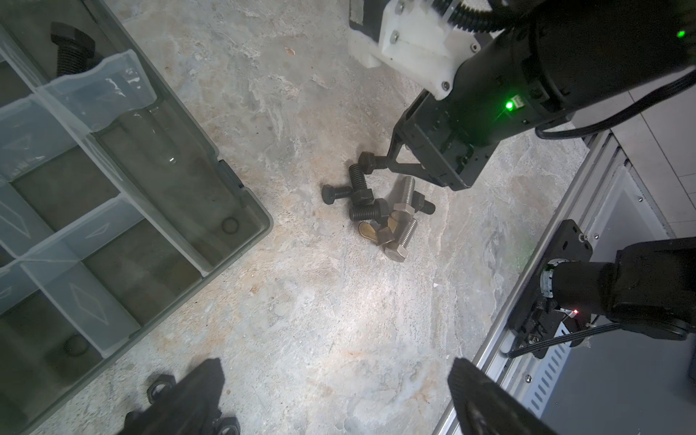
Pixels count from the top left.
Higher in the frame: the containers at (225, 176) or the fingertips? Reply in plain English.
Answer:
The containers at (225, 176) is higher in the frame.
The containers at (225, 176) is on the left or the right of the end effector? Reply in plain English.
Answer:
Left.
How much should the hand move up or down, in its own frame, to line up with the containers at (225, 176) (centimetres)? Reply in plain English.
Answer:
3.6 centimeters up in the tool frame.
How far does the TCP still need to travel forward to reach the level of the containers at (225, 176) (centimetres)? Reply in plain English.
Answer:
Estimated 13.3 centimeters.
